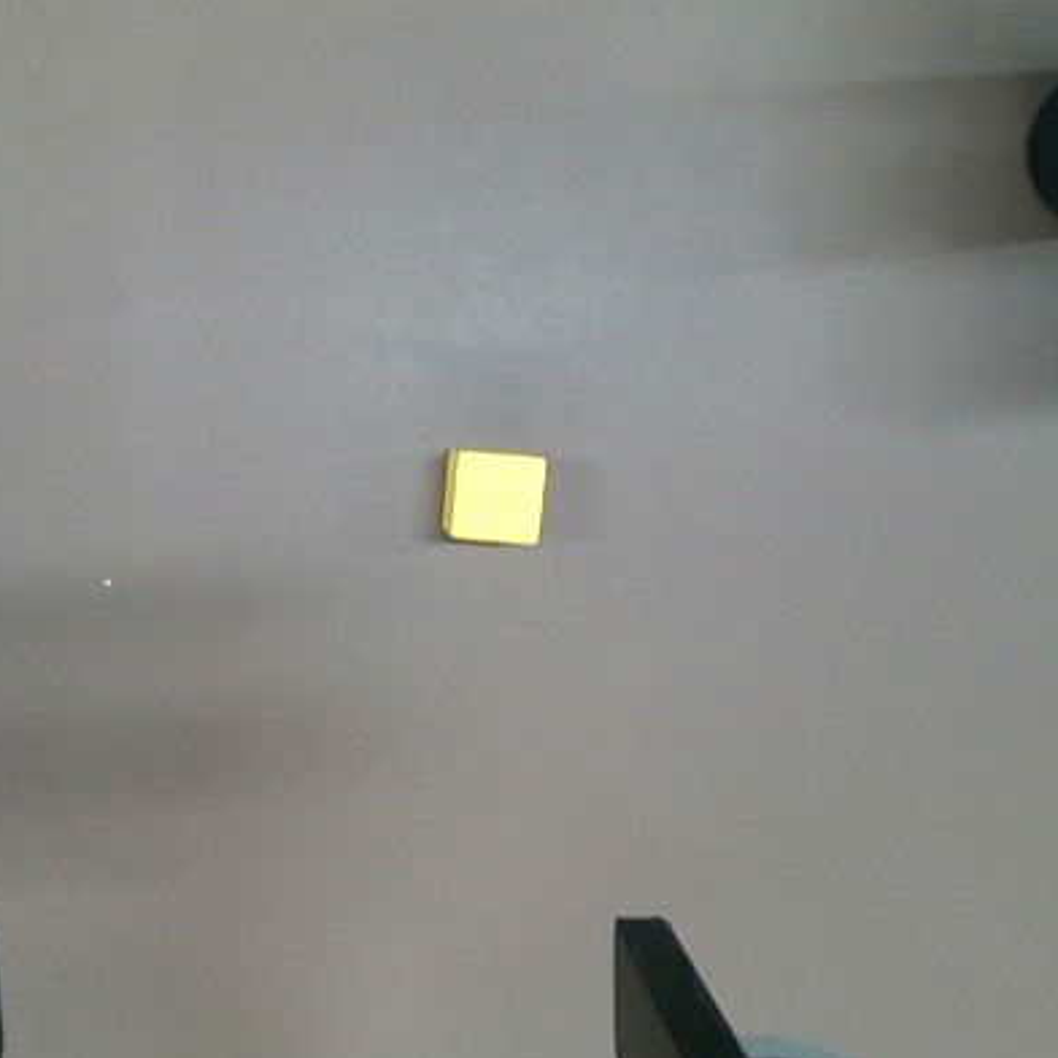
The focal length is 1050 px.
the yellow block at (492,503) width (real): 5.3 cm
